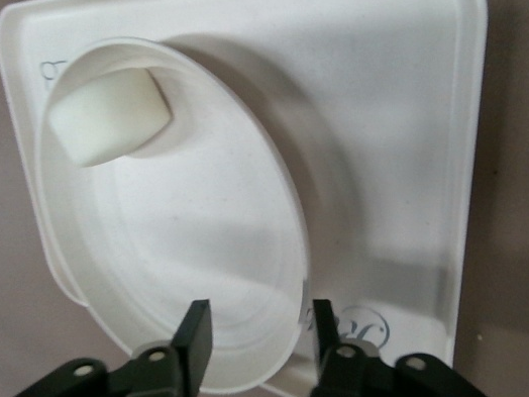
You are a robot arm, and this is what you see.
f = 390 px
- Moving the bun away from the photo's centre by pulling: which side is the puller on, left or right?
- Left
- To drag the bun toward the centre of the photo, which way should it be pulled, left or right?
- Right
